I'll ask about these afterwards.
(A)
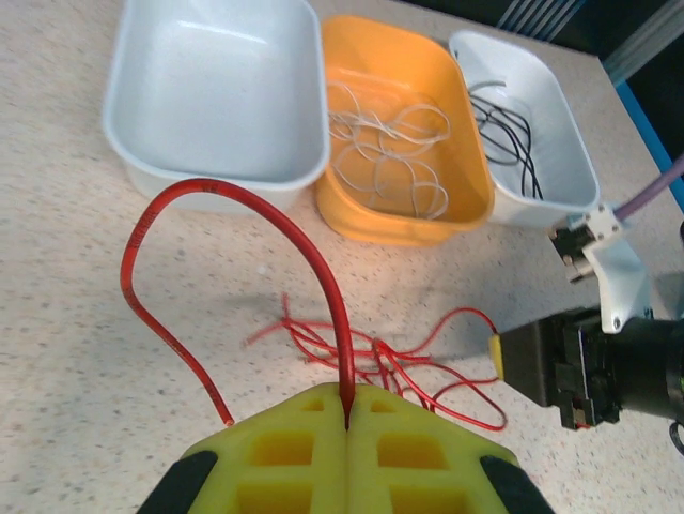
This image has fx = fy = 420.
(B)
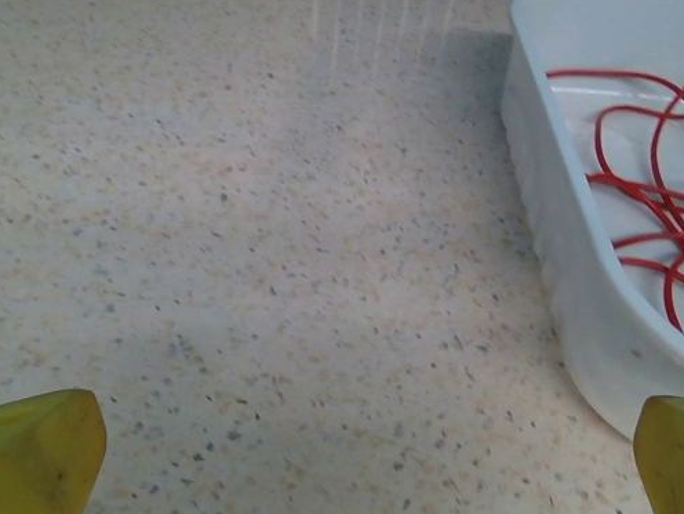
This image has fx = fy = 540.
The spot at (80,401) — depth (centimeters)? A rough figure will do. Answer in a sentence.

That's 9 centimeters.

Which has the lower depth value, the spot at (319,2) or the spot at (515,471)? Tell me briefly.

Closer: the spot at (515,471)

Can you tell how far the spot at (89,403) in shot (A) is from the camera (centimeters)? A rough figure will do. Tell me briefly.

About 26 centimeters from the camera.

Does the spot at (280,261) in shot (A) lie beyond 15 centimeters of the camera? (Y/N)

Y

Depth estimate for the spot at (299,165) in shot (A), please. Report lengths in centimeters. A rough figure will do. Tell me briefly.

Looks like 38 centimeters.

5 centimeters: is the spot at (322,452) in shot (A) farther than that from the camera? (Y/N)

Y

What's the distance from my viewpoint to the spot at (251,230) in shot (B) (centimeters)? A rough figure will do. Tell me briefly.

Estimated at 23 centimeters.

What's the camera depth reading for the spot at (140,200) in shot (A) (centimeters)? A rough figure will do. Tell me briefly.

33 centimeters or so.

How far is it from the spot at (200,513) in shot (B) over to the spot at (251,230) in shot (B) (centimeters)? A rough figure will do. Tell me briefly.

Straight line: 11 centimeters.

